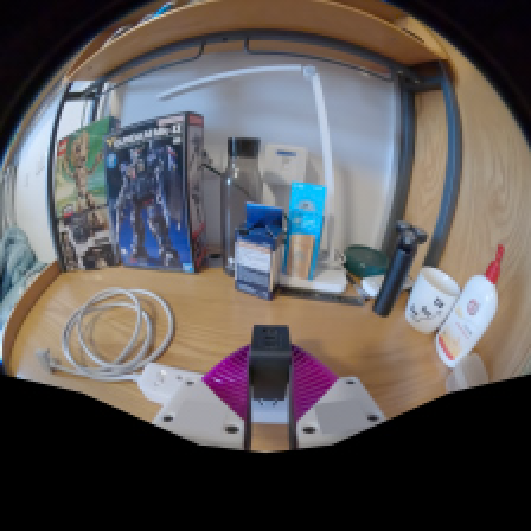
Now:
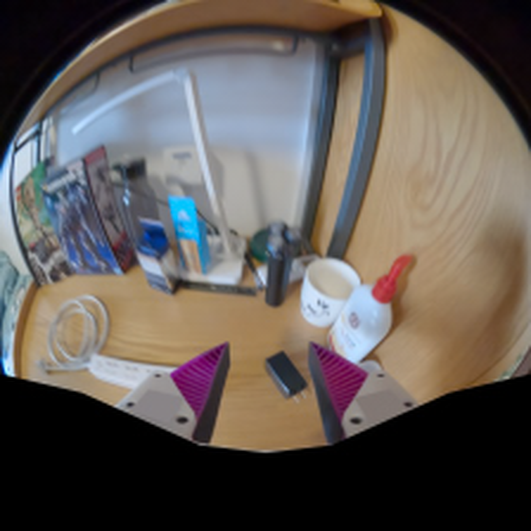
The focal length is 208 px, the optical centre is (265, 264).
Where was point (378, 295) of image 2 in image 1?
[491, 278]
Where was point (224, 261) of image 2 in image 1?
[327, 269]
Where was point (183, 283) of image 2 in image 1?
[281, 288]
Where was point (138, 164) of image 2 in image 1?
[253, 141]
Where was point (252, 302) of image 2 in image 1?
[360, 311]
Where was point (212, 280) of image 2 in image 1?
[316, 287]
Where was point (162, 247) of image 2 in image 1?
[277, 237]
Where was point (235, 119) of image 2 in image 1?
[333, 132]
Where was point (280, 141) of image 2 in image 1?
[370, 160]
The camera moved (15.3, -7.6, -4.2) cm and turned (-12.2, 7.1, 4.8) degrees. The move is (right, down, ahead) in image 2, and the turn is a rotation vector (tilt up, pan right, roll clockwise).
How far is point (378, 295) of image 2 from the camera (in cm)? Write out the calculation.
In image 1: (491, 278)
Lens distortion: too large to triangulate
Estimated depth ≈ 20.8 cm
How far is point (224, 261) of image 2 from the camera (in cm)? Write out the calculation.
In image 1: (327, 269)
Lens distortion: small
With the camera's turn undone = (327, 269) rotated by (12.2, -7.1, -4.8) degrees = (299, 221)
Shift in x = 299 − 224 = 75 px
Pixels from centre = 299 − 265 = 34 px
Depth = (focal length × move right − pixels from centre × move ahead) / shift = (208 × 15.3 − 34 × (-4.2)) / 75 = (3182.4 − (-142.8)) / 75 = 3325.2 / 75 = 44.3 cm
